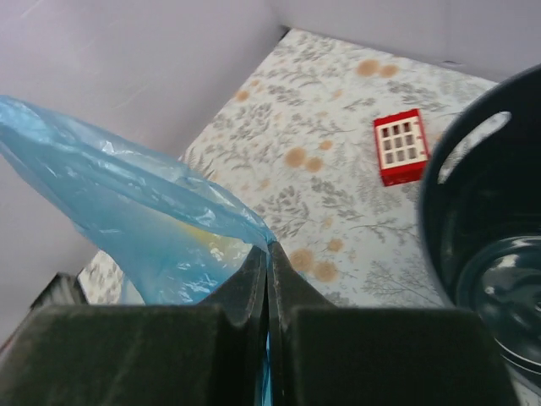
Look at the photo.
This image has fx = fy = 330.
Judging by eye, pixel (332,168) is 52 cm from the camera.
Pixel (314,353) and pixel (465,172) sit about 25 cm from each other.
In the real scene, pixel (278,171) and pixel (51,222) are separated by 47 cm, point to point.
Of pixel (314,353) and pixel (51,222), the one farther from the camera is pixel (51,222).
The distance from the camera to pixel (278,171) minus the distance to pixel (465,172) comes out to 33 cm.
